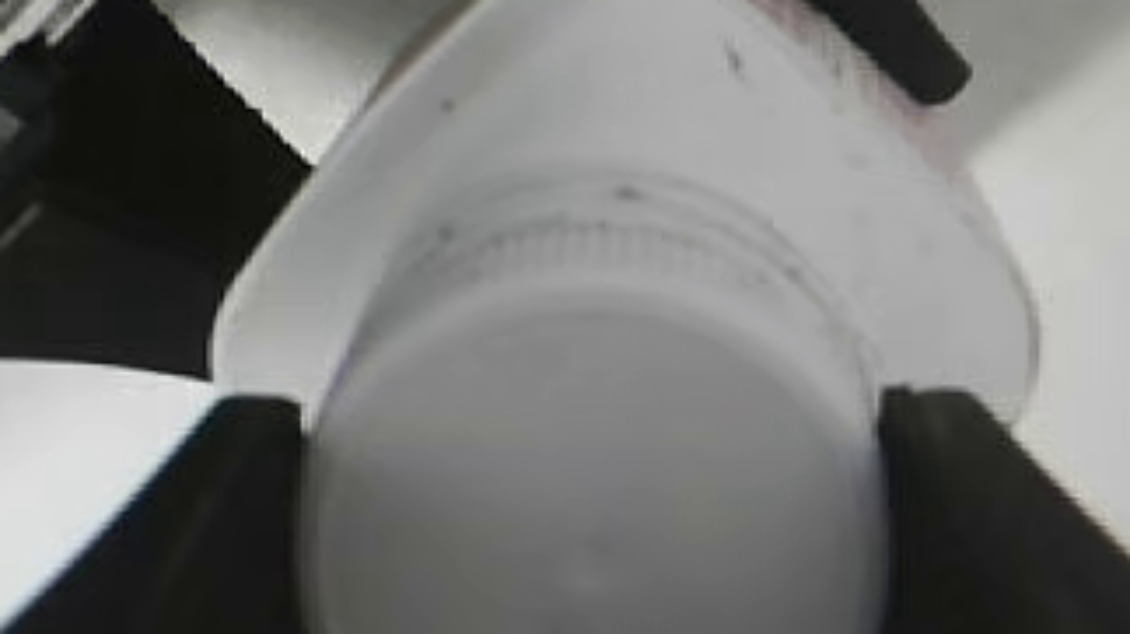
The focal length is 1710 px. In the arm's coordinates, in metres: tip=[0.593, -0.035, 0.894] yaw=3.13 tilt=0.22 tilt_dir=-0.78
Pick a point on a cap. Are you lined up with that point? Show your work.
Cap: pixel (578, 597)
Spot straight below the gripper: (597, 525)
Gap right in the picture ~ 0.001 m
Gap up in the picture ~ 0.002 m
Picture right, in the arm's axes = (cos(yaw), sin(yaw)) = (cos(3.13), sin(3.13)) = (-1.000, 0.012)
Picture up, in the arm's axes = (-sin(yaw), cos(yaw)) = (-0.012, -1.000)
Move = gap right * picture right + gap up * picture up = 0.001 * (-1.000, 0.012) + 0.002 * (-0.012, -1.000) = (-0.001, -0.002) m
New position = tip + move = (0.593, -0.035) + (-0.001, -0.002) = (0.592, -0.037) m
Distance to move = sqrt((-0.001)**2 + (-0.002)**2) = 0.002 m
Lined up (within 0.02 m)? 0.002 < 0.02, so yes
